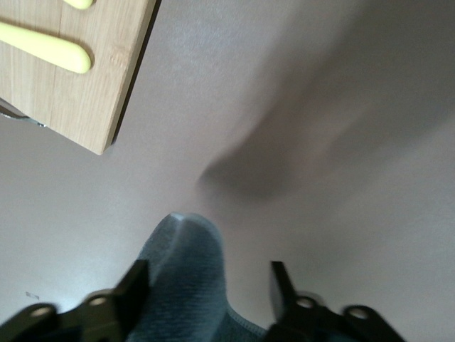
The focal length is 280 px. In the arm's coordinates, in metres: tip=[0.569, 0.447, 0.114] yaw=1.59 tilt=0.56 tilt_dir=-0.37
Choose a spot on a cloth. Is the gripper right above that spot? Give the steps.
Cloth: pixel (187, 308)
Where the gripper would land: (211, 272)
Error right in the picture ≈ -0.005 m
Error up in the picture ≈ 0.006 m (measured in the arm's xy plane; from this camera angle, the point appears below the landing spot)
Picture right, in the arm's axes = (cos(yaw), sin(yaw)) = (cos(1.59), sin(1.59)) = (-0.019, 1.000)
Picture up, in the arm's axes = (-sin(yaw), cos(yaw)) = (-1.000, -0.019)
Move = error right × picture right + error up × picture up = -0.005 × (-0.019, 1.000) + 0.006 × (-1.000, -0.019) = (-0.006, -0.005) m
Target = tip + move = (0.569, 0.447) + (-0.006, -0.005) = (0.563, 0.442) m
Length of the move = √((-0.006)² + (-0.005)²) = 0.008 m
Lined up (within 0.02 m)? 0.008 < 0.02, so yes
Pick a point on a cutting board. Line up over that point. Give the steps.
Cutting board: pixel (79, 106)
Where the gripper would land: (211, 272)
Error right in the picture ≈ -0.144 m
Error up in the picture ≈ 0.052 m
Picture right, in the arm's axes = (cos(yaw), sin(yaw)) = (cos(1.59), sin(1.59)) = (-0.019, 1.000)
Picture up, in the arm's axes = (-sin(yaw), cos(yaw)) = (-1.000, -0.019)
Move = error right × picture right + error up × picture up = -0.144 × (-0.019, 1.000) + 0.052 × (-1.000, -0.019) = (-0.049, -0.145) m
Target = tip + move = (0.569, 0.447) + (-0.049, -0.145) = (0.520, 0.302) m
Length of the move = √((-0.049)² + (-0.145)²) = 0.153 m
Lined up to begin with (within 0.02 m)? 0.153 ≥ 0.02, so no
